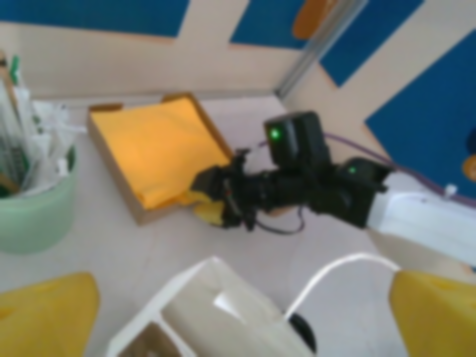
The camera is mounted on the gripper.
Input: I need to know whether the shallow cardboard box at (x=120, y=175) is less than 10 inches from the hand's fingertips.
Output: No.
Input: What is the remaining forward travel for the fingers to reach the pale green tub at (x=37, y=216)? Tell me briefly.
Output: Approx. 7.3 inches.
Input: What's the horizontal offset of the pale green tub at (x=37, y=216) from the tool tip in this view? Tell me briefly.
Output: Should be 8.4 inches to the left.
